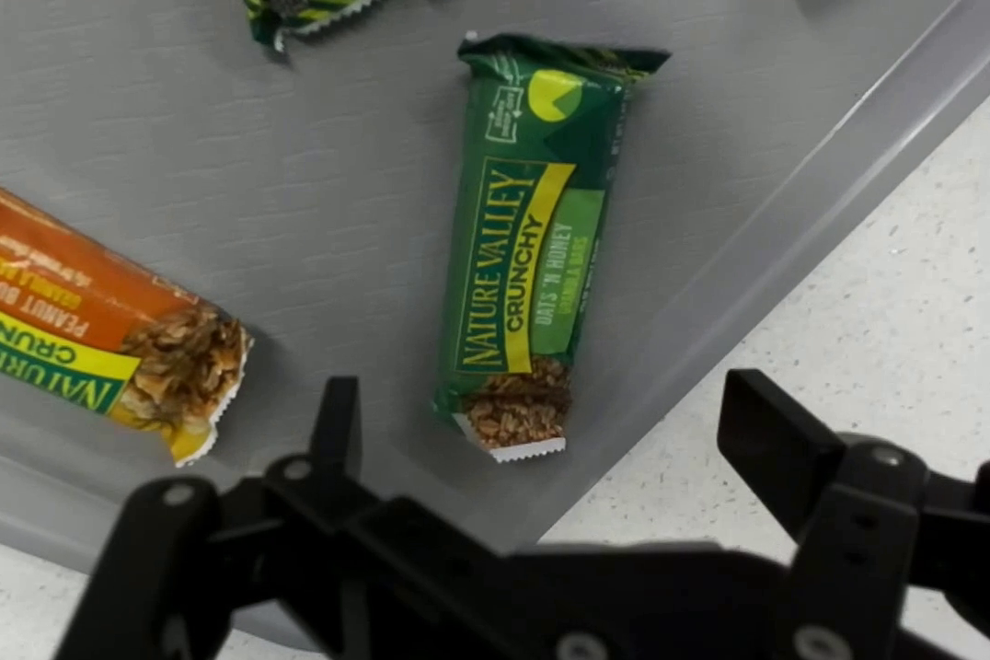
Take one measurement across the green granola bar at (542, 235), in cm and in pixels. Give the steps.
Real size: about 13.2 cm
Edges: (518, 458), (564, 45)
Size in pixels = sqrt((564 - 518)^2 + (458 - 45)^2) = 416 px
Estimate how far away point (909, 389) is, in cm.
26.7
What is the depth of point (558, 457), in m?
0.252
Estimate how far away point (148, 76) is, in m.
0.178
